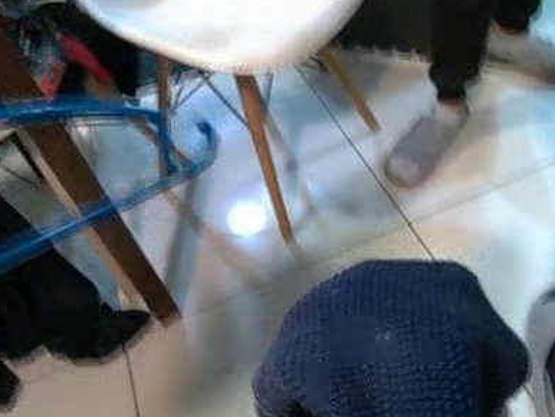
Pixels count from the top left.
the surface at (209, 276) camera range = 42 inches
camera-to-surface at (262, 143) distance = 40 inches
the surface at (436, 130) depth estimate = 45 inches
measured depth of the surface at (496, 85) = 48 inches
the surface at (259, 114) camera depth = 39 inches
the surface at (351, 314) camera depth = 3 inches
